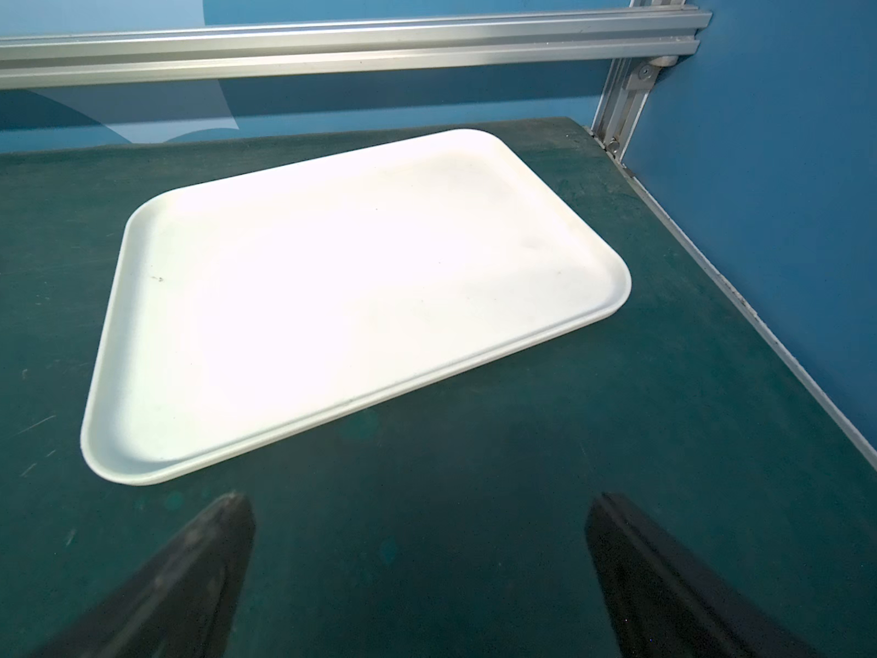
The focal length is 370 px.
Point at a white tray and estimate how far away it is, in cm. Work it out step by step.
Location: (323, 284)
Endpoints: (96, 363), (553, 193)
Span in pixels = √((553 - 96)² + (363 - 193)²) = 488 px
Real span ≈ 33.0 cm
Depth = focal length · real span / span in pixels = 370 · 33.0 / 488 = 25.0 cm
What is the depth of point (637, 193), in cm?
33.9
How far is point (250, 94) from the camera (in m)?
0.38
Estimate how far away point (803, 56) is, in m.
0.24
